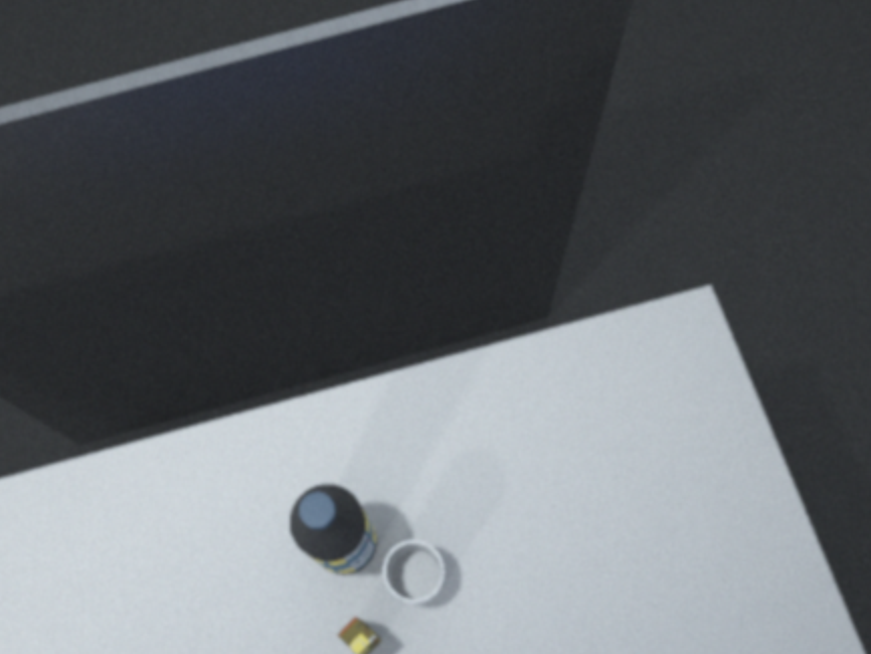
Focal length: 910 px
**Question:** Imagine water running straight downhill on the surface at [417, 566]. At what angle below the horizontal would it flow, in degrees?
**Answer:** 1

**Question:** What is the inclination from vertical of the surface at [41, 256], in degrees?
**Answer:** 0

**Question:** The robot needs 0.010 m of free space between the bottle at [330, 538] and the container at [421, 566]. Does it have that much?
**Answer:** yes

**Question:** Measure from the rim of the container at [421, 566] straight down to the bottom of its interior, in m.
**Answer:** 0.056

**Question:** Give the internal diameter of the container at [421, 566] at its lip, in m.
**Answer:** 0.055

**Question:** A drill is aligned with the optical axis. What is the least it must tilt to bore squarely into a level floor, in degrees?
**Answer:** 21

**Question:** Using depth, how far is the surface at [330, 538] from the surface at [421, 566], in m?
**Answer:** 0.184

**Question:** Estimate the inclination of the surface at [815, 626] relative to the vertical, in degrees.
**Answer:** 90

